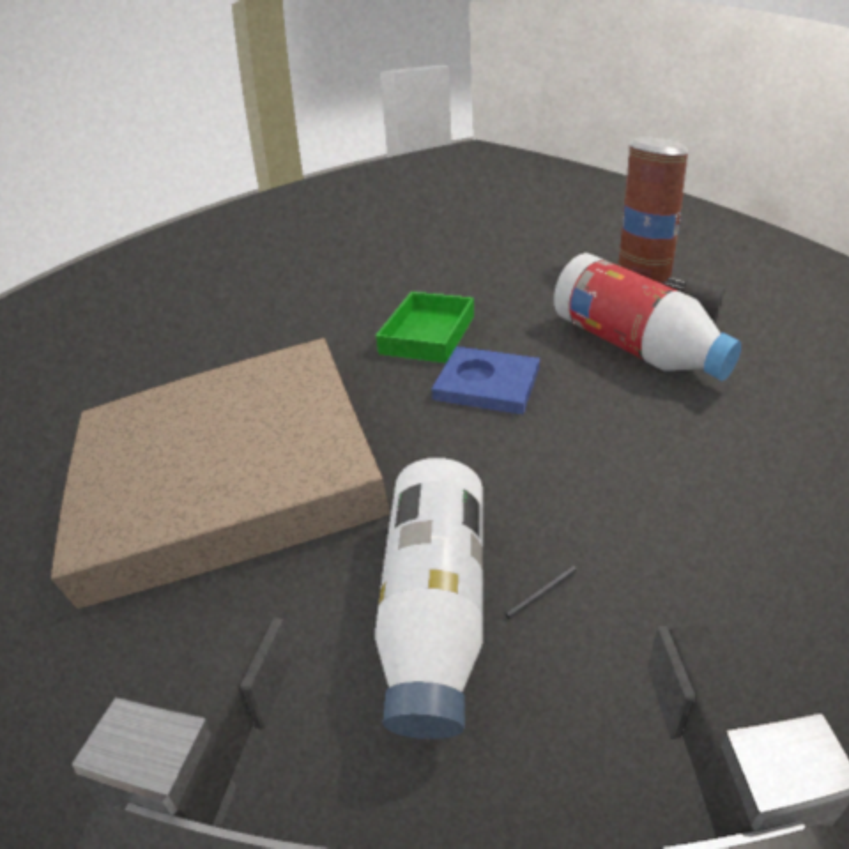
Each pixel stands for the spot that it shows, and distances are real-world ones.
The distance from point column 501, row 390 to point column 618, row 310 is 10.3 cm.
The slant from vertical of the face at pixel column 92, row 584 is 0°.
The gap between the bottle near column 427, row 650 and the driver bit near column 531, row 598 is 1.6 cm.
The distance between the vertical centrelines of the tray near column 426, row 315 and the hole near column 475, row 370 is 7.6 cm.
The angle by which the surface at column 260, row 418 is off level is 0°.
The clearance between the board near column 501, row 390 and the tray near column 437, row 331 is 0.5 cm.
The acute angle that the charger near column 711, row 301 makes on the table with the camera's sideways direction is 36°.
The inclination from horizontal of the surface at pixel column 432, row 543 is 4°.
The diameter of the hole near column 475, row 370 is 2.6 cm.
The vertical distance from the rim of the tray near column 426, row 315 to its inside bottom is 1.5 cm.
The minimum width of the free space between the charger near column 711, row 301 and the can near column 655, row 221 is 2.5 cm.
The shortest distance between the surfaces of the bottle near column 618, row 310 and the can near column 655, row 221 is 6.3 cm.
